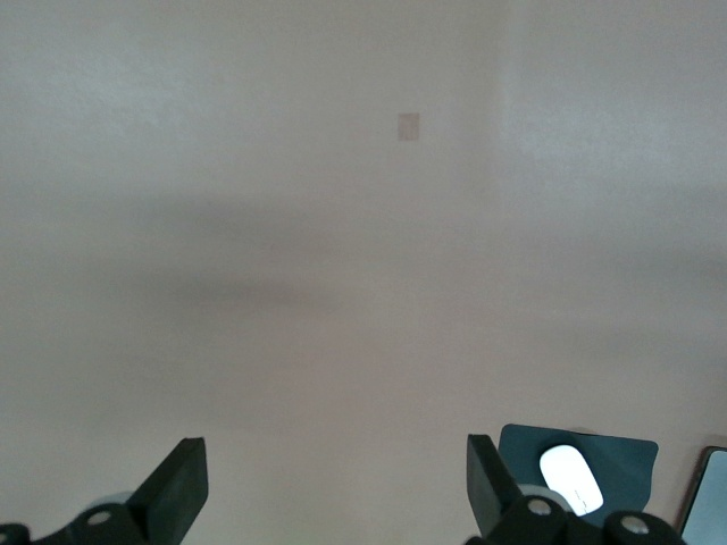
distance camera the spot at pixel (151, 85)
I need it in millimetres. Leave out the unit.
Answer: 498
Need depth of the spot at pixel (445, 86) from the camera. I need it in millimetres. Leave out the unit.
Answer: 481
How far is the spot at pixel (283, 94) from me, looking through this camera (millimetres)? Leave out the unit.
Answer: 493
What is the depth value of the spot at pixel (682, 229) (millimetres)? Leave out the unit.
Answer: 502
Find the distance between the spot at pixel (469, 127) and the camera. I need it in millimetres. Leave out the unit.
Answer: 490
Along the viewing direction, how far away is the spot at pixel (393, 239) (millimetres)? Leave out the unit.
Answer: 525
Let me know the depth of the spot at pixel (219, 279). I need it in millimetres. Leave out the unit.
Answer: 549
